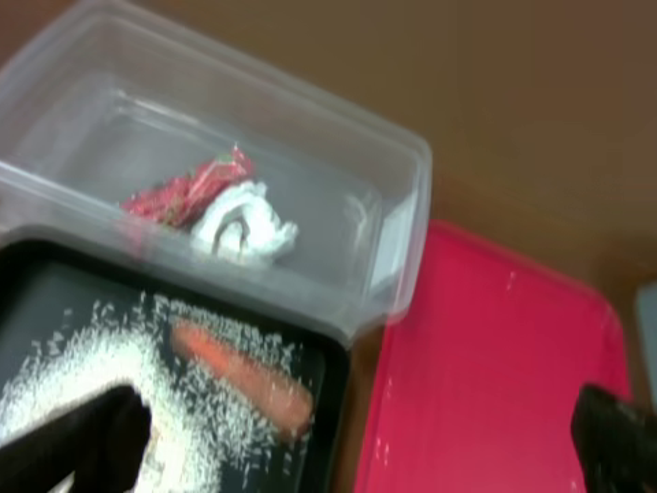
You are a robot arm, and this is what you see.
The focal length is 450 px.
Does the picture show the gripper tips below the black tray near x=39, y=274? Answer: yes
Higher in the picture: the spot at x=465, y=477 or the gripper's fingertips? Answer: the gripper's fingertips
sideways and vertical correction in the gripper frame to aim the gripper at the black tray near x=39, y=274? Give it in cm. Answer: 24.7 cm left / 9.5 cm down
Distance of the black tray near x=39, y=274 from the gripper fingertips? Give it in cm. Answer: 34.7 cm
